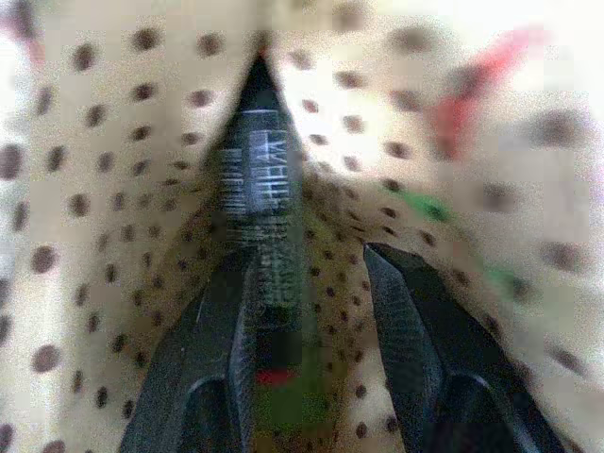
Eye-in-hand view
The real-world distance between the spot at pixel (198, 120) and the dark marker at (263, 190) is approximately 3 centimetres.
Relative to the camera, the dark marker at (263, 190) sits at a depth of 10 centimetres.
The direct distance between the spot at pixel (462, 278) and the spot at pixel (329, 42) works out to 5 centimetres.
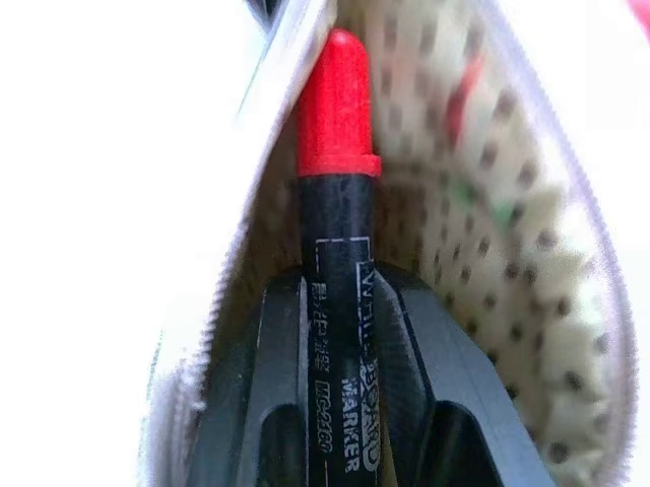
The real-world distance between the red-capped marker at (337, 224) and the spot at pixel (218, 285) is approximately 3 centimetres.
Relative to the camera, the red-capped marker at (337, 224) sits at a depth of 9 centimetres.
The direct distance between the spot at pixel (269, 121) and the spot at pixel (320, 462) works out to 8 centimetres.
